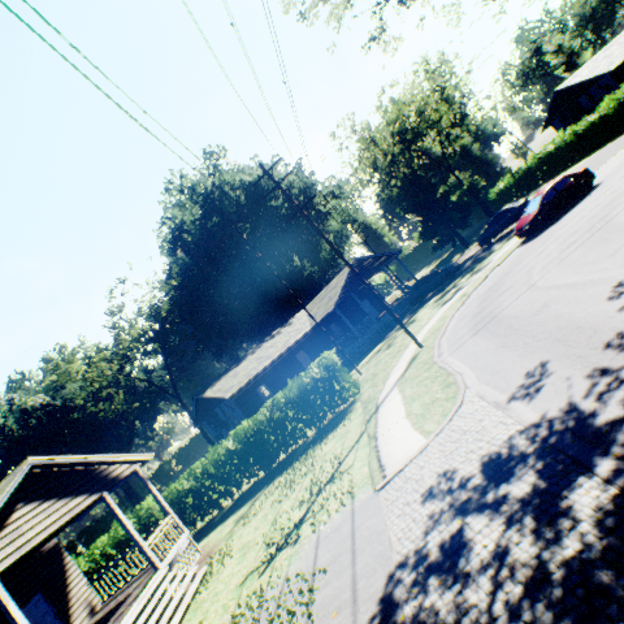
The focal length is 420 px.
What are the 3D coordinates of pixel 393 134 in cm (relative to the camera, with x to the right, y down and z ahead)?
(843, -1864, 4382)

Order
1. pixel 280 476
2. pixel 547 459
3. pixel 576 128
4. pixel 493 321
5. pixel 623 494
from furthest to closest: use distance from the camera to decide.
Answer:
pixel 576 128 > pixel 280 476 > pixel 493 321 > pixel 547 459 > pixel 623 494

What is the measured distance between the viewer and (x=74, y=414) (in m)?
58.7

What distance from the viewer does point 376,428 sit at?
1432cm

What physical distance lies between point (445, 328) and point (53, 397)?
5766 centimetres

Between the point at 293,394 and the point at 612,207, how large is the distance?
51.8 ft

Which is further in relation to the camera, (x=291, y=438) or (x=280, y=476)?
(x=291, y=438)

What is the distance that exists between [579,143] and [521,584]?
4620 centimetres

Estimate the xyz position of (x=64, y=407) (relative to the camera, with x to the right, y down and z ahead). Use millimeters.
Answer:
(-34931, 13450, 56997)

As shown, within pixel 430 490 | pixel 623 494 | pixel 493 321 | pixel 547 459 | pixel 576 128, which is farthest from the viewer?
pixel 576 128

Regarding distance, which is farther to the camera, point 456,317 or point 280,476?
point 456,317

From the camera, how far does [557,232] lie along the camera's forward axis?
67.7 feet

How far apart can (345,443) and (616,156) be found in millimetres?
25076

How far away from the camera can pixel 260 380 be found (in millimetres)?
34602

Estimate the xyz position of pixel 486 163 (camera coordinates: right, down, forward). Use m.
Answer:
(29.70, -25.48, 72.33)

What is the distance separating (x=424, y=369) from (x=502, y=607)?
11471mm

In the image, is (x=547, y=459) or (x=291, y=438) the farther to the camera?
(x=291, y=438)

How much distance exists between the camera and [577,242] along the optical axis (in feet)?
53.6

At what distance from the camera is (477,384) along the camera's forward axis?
451 inches

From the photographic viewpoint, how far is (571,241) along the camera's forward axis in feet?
56.4

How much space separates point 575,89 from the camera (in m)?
41.2

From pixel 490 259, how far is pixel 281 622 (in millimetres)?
24900

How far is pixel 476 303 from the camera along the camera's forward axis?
2009cm
